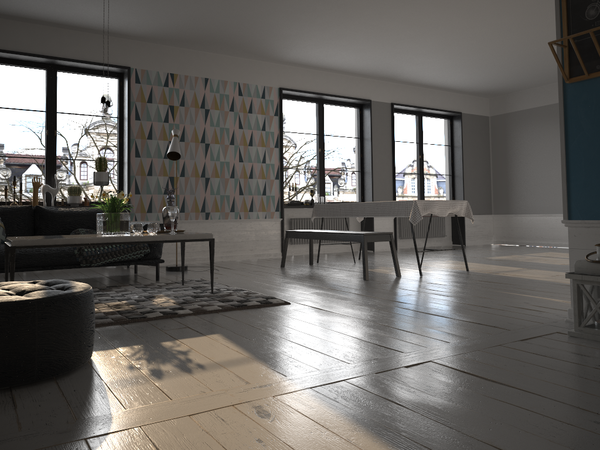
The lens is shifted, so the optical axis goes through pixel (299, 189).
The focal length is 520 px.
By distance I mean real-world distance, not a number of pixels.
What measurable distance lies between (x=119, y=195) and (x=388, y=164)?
5.90 m

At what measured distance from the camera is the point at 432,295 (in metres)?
4.08

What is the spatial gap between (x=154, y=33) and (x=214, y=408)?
5836 mm

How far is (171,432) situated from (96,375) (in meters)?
0.74

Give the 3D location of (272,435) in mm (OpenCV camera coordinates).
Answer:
(-80, 725, 1530)

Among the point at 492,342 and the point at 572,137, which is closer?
the point at 492,342

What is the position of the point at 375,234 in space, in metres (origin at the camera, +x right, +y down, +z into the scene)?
(0.76, 0.45, 5.23)

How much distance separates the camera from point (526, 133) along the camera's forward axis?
9.99m

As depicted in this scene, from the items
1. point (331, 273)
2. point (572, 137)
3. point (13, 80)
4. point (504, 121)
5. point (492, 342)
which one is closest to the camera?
point (492, 342)

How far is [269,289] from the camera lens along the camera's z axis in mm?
4557

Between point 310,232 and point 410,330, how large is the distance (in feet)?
10.3

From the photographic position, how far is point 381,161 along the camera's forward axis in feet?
29.8

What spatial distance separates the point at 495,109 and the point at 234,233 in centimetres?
625

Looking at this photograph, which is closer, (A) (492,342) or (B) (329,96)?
(A) (492,342)

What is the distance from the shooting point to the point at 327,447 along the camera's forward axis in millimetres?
1440

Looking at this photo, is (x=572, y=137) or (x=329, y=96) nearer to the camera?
(x=572, y=137)

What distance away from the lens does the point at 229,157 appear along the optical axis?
7554 mm

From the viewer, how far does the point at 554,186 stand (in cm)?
950

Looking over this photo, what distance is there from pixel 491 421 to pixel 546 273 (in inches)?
168

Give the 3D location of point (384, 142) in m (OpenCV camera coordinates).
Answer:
(1.49, -0.84, 9.15)

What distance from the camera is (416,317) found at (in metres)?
3.25

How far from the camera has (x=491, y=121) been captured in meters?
10.7

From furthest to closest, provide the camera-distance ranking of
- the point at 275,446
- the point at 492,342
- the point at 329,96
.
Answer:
the point at 329,96, the point at 492,342, the point at 275,446
